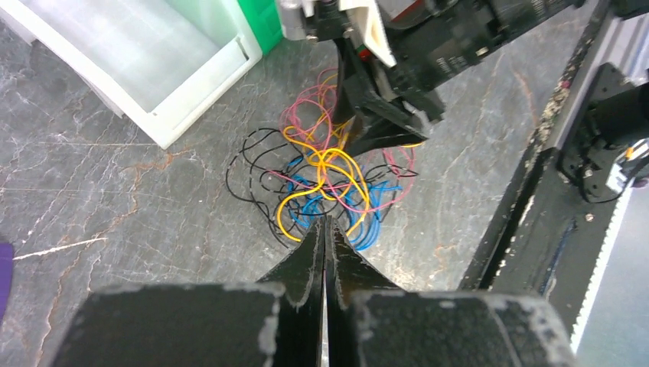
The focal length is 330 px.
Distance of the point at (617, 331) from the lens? About 381mm from the camera.
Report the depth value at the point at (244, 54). 281mm.
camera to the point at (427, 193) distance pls Somewhere near 349mm.
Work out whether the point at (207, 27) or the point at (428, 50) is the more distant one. That would be the point at (207, 27).
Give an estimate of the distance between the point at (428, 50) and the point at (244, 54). Somewhere around 158mm.
